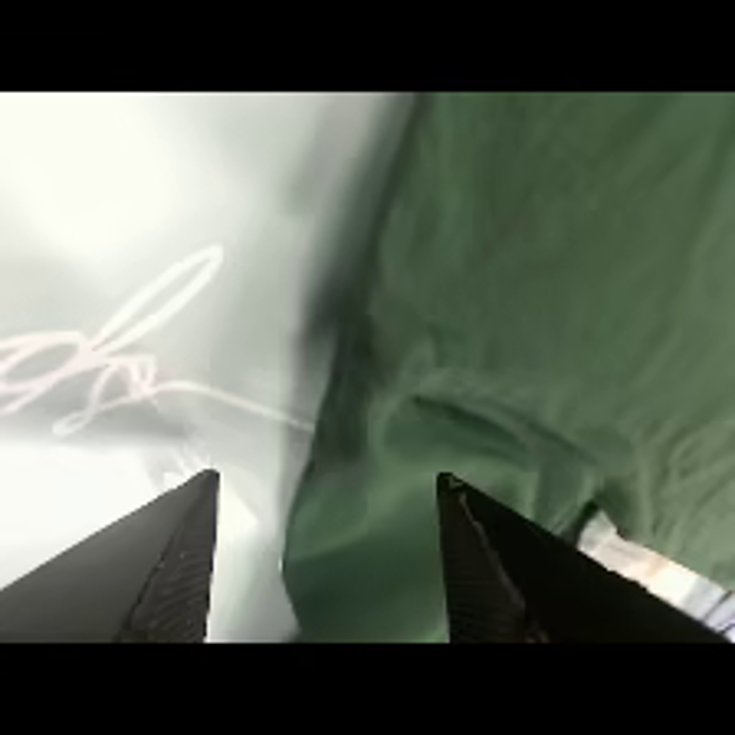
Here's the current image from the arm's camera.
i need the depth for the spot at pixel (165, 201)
It's about 136 millimetres away.
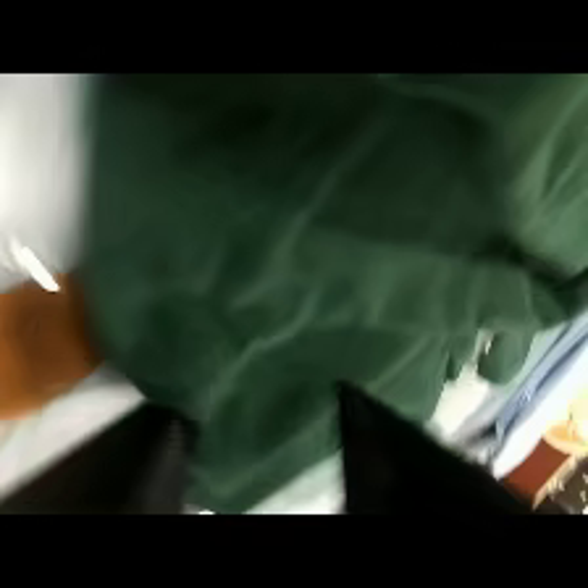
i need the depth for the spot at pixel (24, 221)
It's about 110 millimetres away.
